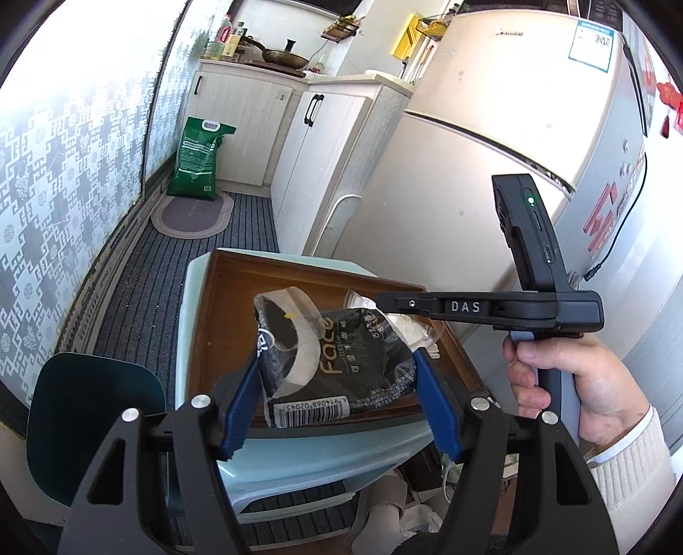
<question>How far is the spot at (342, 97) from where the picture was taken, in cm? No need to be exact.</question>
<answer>The spot at (342, 97) sits about 60 centimeters away.</answer>
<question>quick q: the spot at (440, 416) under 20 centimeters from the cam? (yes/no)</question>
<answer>Yes</answer>
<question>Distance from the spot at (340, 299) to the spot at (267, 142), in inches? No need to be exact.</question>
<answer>Somewhere around 50 inches.</answer>
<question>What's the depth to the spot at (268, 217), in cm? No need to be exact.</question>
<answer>About 128 centimeters from the camera.</answer>
